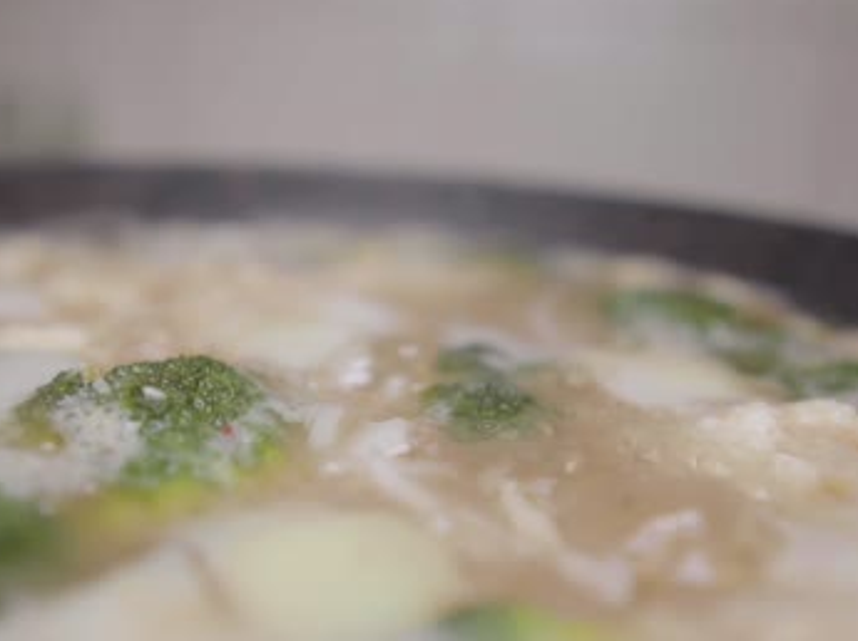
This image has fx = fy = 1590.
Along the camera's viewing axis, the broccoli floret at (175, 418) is 10 in out.
